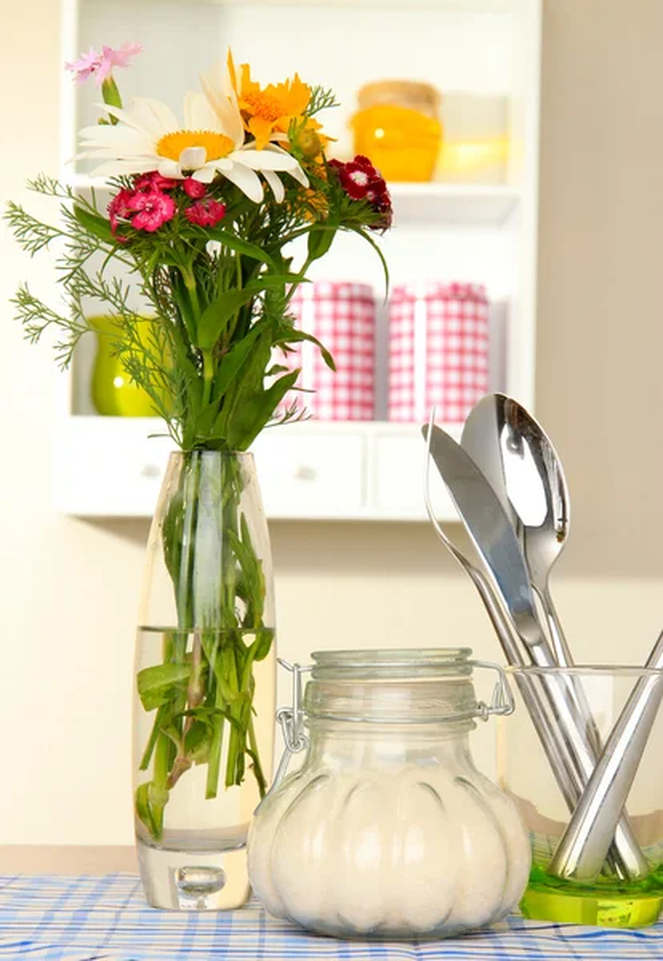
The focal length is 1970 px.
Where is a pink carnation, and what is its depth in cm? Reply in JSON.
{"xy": [103, 63], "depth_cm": 104.2}
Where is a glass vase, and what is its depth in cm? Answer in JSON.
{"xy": [204, 684], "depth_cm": 99.8}
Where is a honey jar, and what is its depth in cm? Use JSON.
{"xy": [399, 128], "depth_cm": 175.6}
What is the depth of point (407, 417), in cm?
176.1
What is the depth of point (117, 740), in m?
1.876
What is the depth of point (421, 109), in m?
1.775
